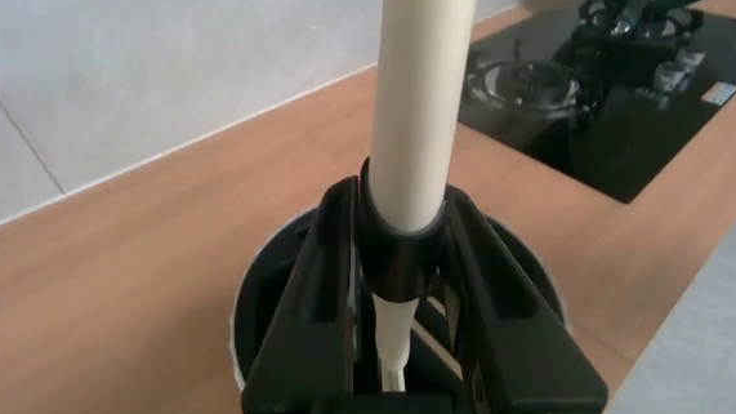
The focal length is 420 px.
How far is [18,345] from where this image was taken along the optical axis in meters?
0.377

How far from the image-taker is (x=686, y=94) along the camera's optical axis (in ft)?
2.308

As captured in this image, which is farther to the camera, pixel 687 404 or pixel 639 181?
pixel 687 404

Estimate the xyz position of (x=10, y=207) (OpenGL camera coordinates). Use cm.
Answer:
(-44.7, 0.0, -51.6)

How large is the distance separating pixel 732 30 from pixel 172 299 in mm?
1180

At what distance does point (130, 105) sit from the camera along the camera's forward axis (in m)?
0.553

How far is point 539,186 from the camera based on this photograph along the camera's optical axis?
21.83 inches

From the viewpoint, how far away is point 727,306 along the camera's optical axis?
1350 millimetres

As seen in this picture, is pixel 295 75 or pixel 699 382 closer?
pixel 295 75

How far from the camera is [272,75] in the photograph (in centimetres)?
67.5

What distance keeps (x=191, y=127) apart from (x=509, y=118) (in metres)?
0.494

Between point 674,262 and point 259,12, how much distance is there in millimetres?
621

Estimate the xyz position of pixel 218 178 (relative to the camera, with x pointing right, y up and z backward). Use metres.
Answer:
(-0.202, 0.038, -0.565)

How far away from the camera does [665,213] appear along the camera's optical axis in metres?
0.519

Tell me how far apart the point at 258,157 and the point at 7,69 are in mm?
291

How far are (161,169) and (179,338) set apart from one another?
11.32 inches

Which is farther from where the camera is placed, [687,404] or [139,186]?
[687,404]

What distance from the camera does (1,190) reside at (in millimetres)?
502

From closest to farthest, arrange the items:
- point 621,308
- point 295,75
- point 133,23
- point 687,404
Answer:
1. point 621,308
2. point 133,23
3. point 295,75
4. point 687,404

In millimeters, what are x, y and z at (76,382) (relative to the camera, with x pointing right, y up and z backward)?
(-249, -150, -351)

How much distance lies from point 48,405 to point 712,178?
2.611 ft

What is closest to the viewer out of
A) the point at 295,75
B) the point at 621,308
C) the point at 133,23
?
the point at 621,308

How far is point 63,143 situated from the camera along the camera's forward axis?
0.522 meters
